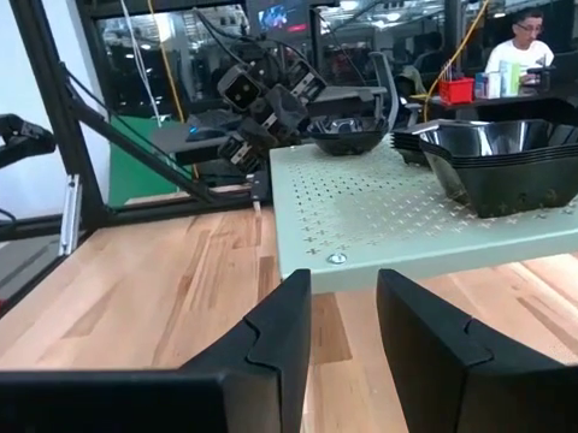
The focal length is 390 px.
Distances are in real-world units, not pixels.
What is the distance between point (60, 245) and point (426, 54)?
3.440 m

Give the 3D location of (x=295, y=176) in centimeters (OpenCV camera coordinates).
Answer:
(0.7, -3.7, 35.4)

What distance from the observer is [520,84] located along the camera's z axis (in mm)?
2547

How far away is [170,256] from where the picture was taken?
1.952 ft

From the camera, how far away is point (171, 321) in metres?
0.433

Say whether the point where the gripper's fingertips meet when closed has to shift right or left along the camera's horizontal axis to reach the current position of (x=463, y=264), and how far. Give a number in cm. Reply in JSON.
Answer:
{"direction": "right", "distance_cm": 6.9}

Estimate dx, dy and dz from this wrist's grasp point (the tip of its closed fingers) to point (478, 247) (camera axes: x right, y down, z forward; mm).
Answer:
(76, -3, 77)

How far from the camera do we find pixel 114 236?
0.714 m

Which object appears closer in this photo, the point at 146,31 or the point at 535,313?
the point at 535,313

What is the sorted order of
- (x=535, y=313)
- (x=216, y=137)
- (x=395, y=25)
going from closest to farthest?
(x=535, y=313)
(x=216, y=137)
(x=395, y=25)

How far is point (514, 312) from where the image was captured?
14.31 inches

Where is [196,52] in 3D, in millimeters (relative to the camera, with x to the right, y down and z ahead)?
(-784, -1408, 3369)

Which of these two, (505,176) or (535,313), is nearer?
(505,176)

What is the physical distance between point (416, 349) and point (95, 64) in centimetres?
396.3

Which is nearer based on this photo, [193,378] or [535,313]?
[193,378]

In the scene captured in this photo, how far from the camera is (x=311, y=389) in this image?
0.314m

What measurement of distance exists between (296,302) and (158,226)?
69.4cm

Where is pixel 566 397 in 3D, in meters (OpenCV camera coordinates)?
(0.027, 0.018, 0.036)

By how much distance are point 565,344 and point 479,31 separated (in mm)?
3497

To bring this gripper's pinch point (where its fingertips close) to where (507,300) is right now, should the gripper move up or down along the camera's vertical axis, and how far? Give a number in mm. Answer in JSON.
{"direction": "down", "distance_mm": 67}

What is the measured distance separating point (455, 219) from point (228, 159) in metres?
0.424

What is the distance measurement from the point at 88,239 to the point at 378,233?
650 millimetres

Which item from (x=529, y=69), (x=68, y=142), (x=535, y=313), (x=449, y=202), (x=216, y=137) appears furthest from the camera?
(x=529, y=69)

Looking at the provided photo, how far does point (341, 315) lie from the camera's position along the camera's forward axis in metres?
0.400

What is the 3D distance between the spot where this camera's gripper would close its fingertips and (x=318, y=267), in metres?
0.080

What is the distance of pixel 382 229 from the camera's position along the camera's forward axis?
0.221 metres

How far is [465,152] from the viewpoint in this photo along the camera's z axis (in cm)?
26.4
